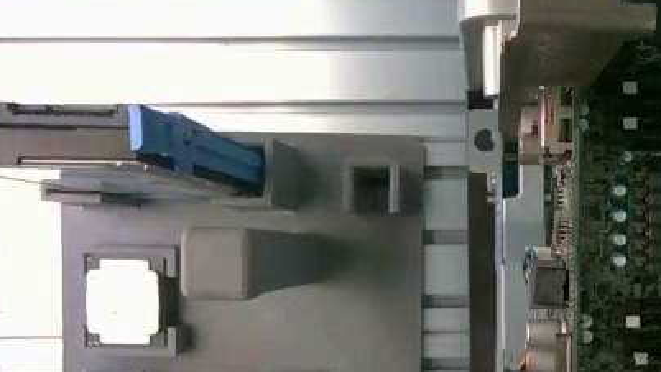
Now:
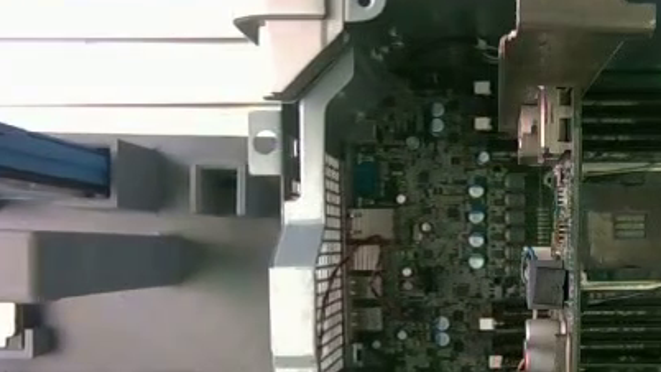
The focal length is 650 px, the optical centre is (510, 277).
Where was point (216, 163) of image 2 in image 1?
[368, 162]
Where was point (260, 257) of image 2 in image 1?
[399, 256]
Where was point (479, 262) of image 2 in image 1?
[622, 260]
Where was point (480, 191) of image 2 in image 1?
[624, 190]
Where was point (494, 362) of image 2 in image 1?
[639, 359]
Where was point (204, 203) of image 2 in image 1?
[356, 201]
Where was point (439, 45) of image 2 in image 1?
hidden
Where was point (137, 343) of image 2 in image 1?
[275, 341]
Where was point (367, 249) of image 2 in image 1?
hidden
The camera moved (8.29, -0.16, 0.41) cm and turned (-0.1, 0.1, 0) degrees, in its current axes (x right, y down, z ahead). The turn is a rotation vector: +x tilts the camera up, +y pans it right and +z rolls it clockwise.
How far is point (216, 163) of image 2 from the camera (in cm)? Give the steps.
Match in image 1: (368, 162)
Lens distortion: small
Corrected for the turn = (368, 162) rotated by (0.1, -0.1, 0) degrees = (367, 161)
Disparity in x = 367 - 216 = 151 px
Pixels from centre = 367 - 510 = -143 px
Depth = (focal length * move right - pixels from centre * move ahead) / disparity = (650 * 8.29 - (-143) * 0.41) / 151 = (5388.5 - (-58.63)) / 151 = 5447.13 / 151 = 36.1 cm
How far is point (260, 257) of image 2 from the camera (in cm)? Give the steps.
Match in image 1: (399, 256)
Lens distortion: small
Corrected for the turn = (399, 256) rotated by (0.1, -0.1, 0) degrees = (398, 255)
Disparity in x = 398 - 260 = 138 px
Pixels from centre = 398 - 510 = -112 px
Depth = (focal length * move right - pixels from centre * move ahead) / disparity = (650 * 8.29 - (-112) * 0.41) / 138 = (5388.5 - (-45.92)) / 138 = 5434.42 / 138 = 39.4 cm
